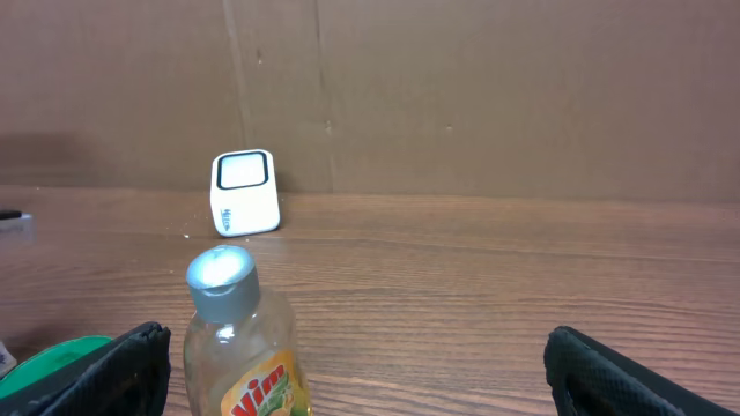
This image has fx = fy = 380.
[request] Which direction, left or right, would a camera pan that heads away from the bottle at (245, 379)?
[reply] Right
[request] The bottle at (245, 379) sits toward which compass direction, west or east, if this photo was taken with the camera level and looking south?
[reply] East
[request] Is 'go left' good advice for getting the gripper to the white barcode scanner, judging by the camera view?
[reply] Yes
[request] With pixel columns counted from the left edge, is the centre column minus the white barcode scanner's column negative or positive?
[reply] Positive
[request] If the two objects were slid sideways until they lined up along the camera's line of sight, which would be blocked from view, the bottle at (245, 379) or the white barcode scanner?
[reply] The white barcode scanner
